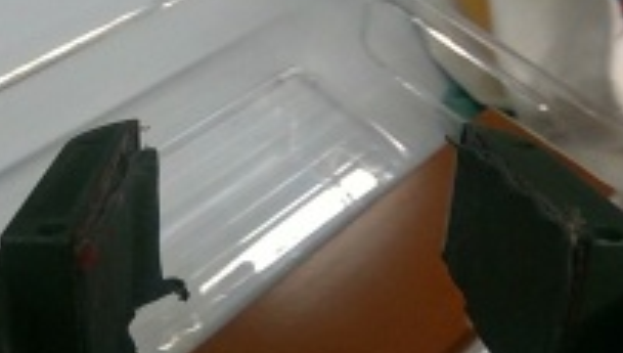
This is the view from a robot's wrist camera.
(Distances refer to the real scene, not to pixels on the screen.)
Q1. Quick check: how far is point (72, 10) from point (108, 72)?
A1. 2.0 inches.

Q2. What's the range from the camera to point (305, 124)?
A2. 12.0 inches.

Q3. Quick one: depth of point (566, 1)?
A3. 9.7 inches.

